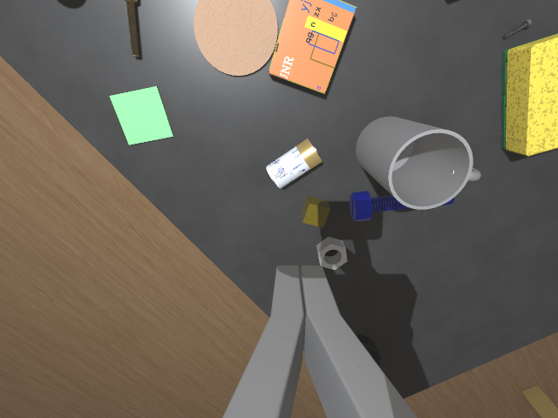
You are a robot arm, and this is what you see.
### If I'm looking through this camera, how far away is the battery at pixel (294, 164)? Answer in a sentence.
It's about 32 centimeters away.

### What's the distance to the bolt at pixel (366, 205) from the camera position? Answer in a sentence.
That's 34 centimeters.

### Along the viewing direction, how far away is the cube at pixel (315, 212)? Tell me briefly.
Approximately 35 centimeters.

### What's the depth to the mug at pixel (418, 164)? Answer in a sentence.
The camera is 32 centimeters from the mug at pixel (418, 164).

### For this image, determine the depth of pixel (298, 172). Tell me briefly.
Estimated at 33 centimeters.

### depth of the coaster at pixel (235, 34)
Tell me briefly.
Estimated at 29 centimeters.

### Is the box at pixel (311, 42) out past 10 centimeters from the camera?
yep

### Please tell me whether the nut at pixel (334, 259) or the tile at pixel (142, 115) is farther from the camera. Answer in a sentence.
The nut is the farther one.

